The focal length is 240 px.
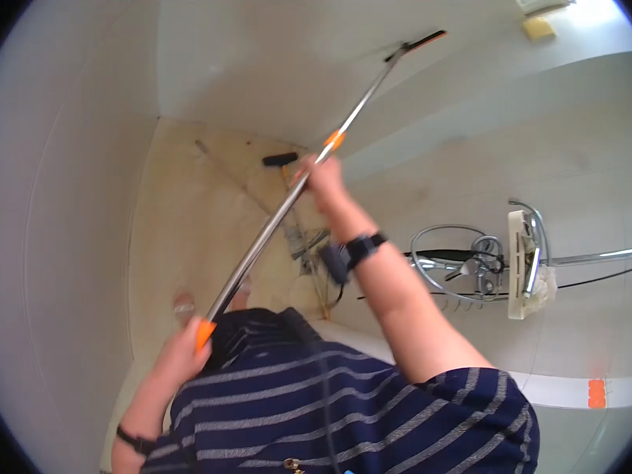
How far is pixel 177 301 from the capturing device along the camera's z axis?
3.166ft

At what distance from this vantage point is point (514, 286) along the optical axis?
437mm

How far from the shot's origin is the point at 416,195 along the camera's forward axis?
762mm

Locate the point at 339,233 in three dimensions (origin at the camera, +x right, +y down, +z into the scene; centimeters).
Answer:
(3.6, -0.6, 36.9)

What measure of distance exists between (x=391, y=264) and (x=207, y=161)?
1209 millimetres

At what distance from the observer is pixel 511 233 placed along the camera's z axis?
0.453 m

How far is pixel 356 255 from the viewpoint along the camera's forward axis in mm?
367

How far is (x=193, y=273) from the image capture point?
3.262 feet

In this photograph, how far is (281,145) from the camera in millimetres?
1360

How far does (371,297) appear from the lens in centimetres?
34.8

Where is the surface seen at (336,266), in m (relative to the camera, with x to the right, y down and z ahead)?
(0.032, 0.045, 0.374)

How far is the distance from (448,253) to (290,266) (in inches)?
36.36

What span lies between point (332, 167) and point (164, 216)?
3.222ft

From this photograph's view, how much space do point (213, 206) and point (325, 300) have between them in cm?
82.9

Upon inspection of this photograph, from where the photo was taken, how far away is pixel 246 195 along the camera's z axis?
1247 mm

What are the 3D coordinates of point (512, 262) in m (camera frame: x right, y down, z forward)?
(0.484, 0.067, 0.451)
